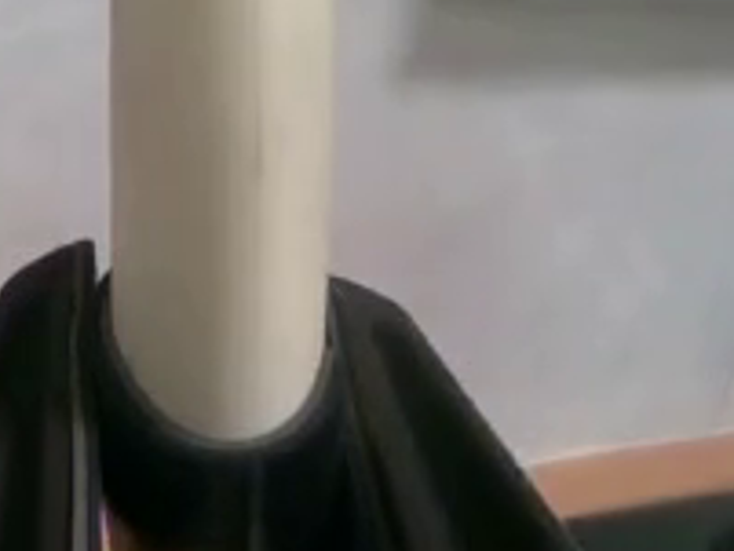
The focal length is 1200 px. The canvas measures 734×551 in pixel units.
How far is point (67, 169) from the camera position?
65.4 cm

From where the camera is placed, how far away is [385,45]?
667 millimetres

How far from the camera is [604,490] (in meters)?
0.882

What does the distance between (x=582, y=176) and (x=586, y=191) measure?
0.012m

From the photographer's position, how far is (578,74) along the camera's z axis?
73.4 centimetres

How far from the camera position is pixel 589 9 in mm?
728

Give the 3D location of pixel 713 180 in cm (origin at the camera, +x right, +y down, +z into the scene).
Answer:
(21.6, -5.9, 81.9)

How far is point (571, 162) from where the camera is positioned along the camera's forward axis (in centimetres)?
76.2

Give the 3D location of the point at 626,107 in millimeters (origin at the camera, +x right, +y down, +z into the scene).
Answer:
(150, -100, 760)

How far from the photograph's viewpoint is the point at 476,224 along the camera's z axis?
2.500 feet

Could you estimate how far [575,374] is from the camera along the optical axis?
34.40 inches

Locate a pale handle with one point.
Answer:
(224, 60)
